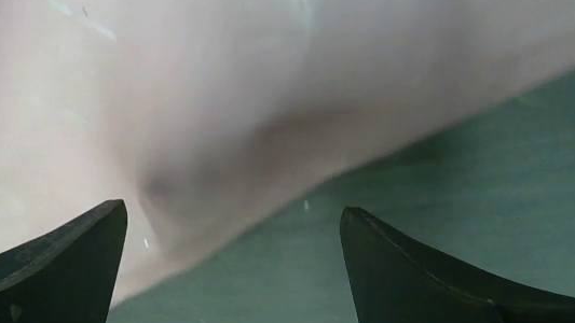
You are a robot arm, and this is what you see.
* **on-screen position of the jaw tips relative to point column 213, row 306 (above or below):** Above
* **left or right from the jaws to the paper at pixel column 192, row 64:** Left
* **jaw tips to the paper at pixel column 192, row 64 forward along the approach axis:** 3.2 in
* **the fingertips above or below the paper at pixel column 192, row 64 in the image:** Below
